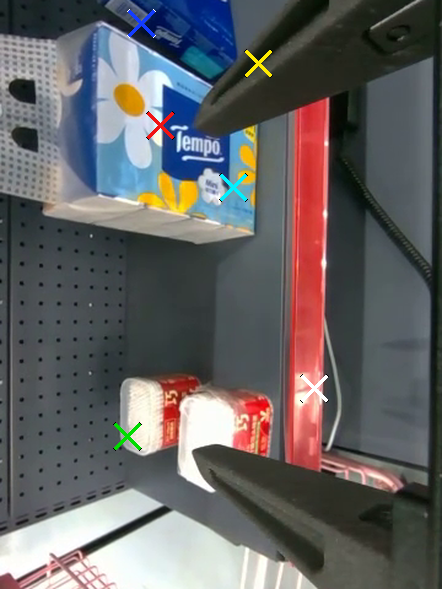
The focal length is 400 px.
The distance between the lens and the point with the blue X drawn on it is 0.420 metres.
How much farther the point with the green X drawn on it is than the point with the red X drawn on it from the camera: 0.117 metres.
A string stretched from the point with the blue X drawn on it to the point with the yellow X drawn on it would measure 0.391 metres.
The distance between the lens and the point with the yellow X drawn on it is 0.103 metres.
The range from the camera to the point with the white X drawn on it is 0.439 metres.
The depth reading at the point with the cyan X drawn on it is 0.421 metres.
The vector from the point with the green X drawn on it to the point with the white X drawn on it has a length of 0.228 metres.
